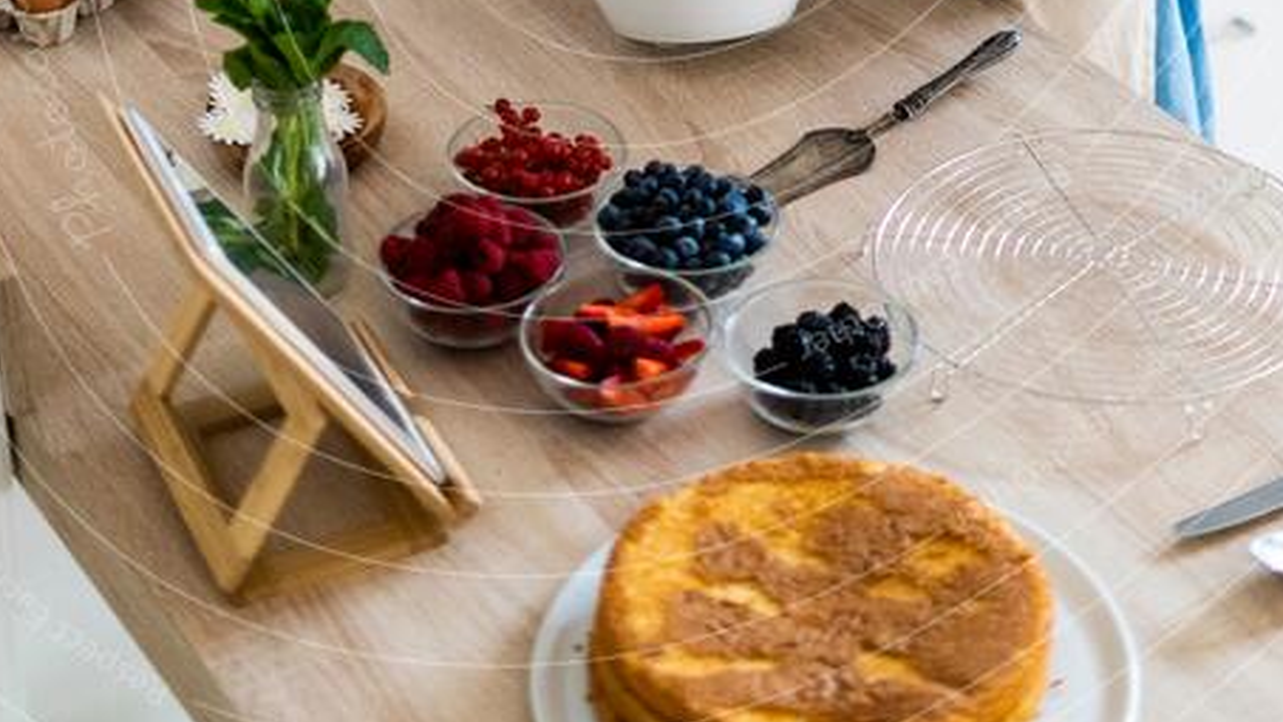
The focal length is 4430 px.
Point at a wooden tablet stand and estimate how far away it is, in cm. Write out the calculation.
Location: (278, 420)
Endpoints: (103, 97), (369, 562)
Apparent span = √((369 - 103)² + (562 - 97)²) = 536 px
Real span ≈ 30.6 cm
Distance from the camera = focal length × real span / apparent span = 4430 × 30.6 / 536 = 252.9 cm
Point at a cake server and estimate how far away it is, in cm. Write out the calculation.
Location: (859, 142)
Endpoints: (768, 191), (1021, 38)
Apparent span = √((1021 - 768)² + (191 - 38)²) = 296 px
Real span ≈ 18.8 cm
Distance from the camera = focal length × real span / apparent span = 4430 × 18.8 / 296 = 281.4 cm
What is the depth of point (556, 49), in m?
2.970
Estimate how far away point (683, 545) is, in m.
2.487
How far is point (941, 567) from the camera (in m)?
2.470
